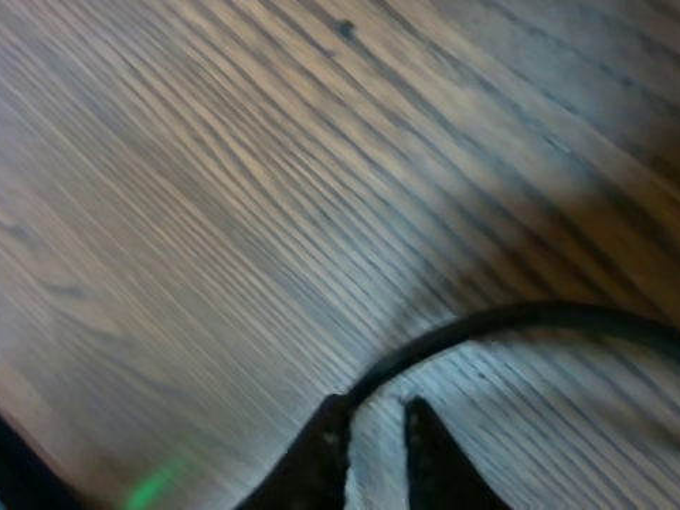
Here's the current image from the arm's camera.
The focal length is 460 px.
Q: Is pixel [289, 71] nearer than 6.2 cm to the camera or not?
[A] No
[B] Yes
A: A
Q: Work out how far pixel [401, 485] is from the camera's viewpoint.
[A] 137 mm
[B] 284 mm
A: A
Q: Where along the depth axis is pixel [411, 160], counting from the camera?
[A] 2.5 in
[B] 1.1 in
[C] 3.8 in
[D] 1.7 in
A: C
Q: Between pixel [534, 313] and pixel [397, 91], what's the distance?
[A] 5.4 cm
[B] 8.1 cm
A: A
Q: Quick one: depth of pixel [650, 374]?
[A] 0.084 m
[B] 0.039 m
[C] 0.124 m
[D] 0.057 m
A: A
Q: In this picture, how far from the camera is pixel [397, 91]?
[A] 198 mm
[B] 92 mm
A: B
